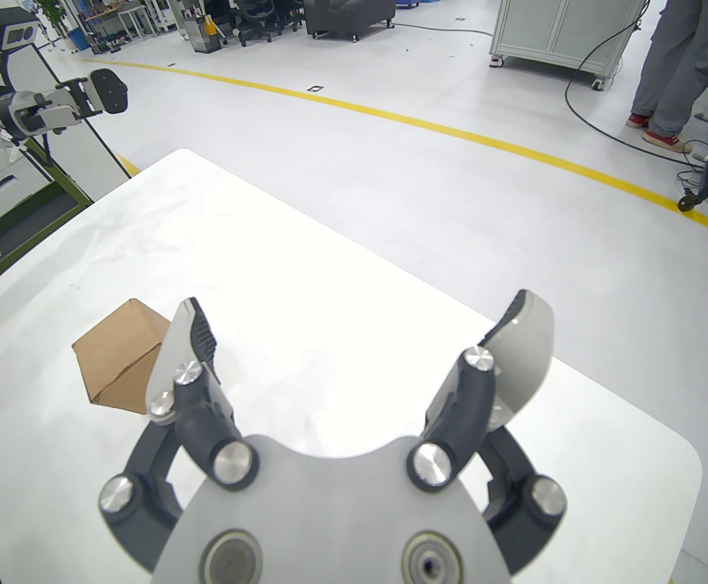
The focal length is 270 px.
[INFO] pixel (390,319) z-depth: 0.33 meters.
[INFO] pixel (97,464) z-depth: 0.27 meters.
[INFO] pixel (592,63) z-depth: 1.88 meters.
[INFO] pixel (551,89) z-depth: 1.98 meters.
[INFO] pixel (332,210) z-depth: 1.36 meters.
[INFO] pixel (194,481) z-depth: 0.25 meters.
[INFO] camera depth of pixel (359,162): 1.58 meters.
